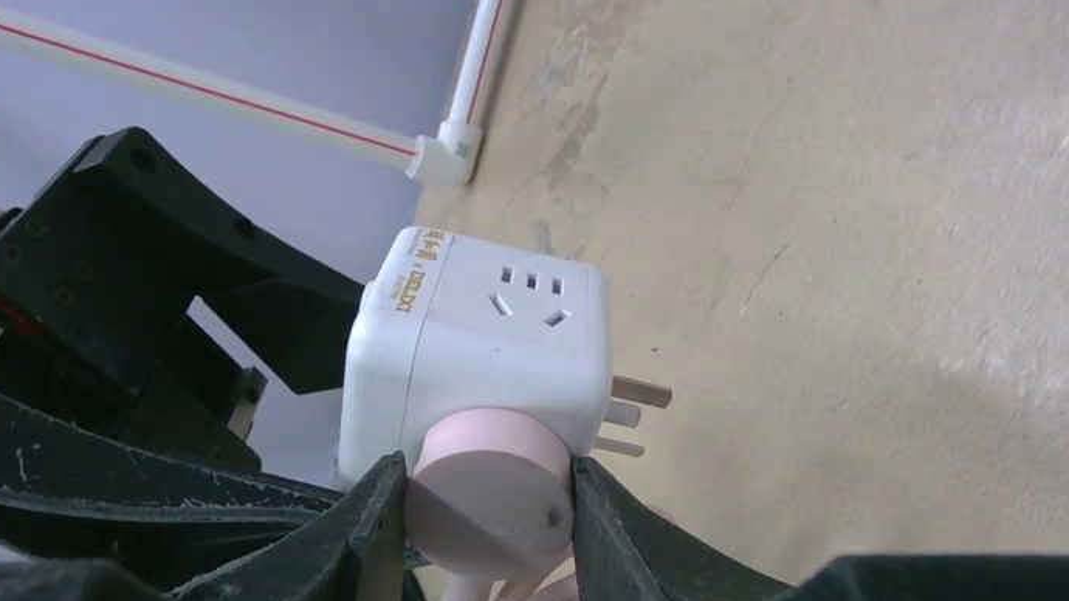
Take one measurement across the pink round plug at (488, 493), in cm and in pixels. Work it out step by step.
Physical span: about 3.8 cm
Endpoints: (488, 408), (488, 580)
Span in the image = 580 - 408 = 172 px
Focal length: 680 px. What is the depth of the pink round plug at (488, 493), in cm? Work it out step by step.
Depth = focal length * physical span / span in the image = 680 * 3.8 / 172 = 15.0 cm
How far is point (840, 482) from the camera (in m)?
0.199
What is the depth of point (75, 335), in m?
0.169
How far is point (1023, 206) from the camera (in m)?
0.167
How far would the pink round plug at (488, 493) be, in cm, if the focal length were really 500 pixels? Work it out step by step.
Depth = focal length * physical span / span in the image = 500 * 3.8 / 172 = 11.0 cm
